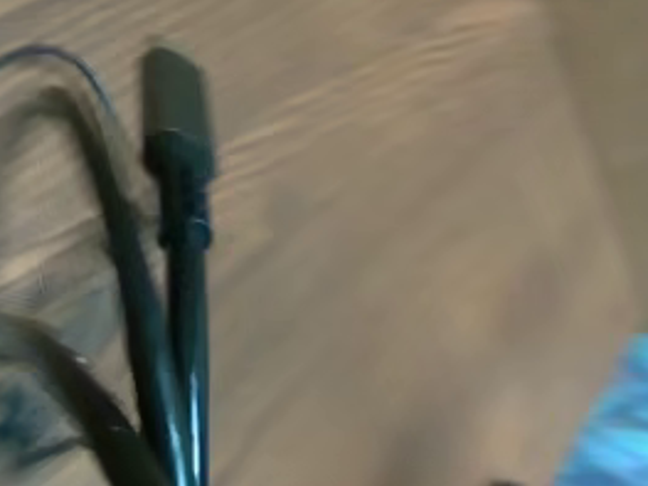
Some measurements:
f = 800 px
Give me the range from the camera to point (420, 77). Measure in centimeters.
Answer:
Approximately 70.6cm.
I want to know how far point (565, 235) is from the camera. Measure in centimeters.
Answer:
Approximately 88.4cm.
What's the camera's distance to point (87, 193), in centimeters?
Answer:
Approximately 41.9cm.
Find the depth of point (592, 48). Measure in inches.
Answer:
Approximately 36.1in.
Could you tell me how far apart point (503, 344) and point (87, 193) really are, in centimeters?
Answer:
Approximately 45.1cm.
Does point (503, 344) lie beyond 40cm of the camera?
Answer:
Yes.
